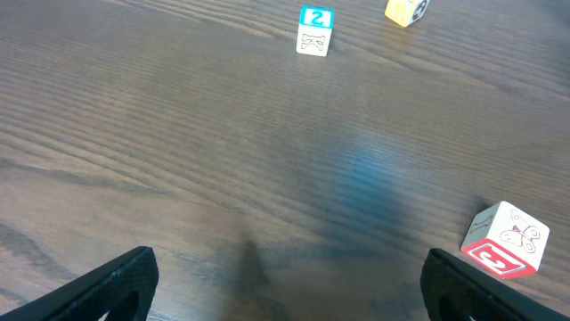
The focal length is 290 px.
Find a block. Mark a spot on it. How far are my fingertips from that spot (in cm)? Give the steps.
Where the fingertips would meet: at (284, 263), depth ~ 9.5 cm
Block: at (503, 244), depth ~ 16.2 cm
Forward = object depth - fingertip depth = 16.2 - 9.5 = 6.7 cm
Right of the fingertips ~ 12.3 cm
Down from the fingertips ~ 1.4 cm
Distance = sqrt(forward**2 + right**2 + down**2) = sqrt(6.7**2 + 12.3**2 + 1.4**2) = 14.1 cm
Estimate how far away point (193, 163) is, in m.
0.210
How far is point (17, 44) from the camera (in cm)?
26.0
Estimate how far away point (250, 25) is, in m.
0.294
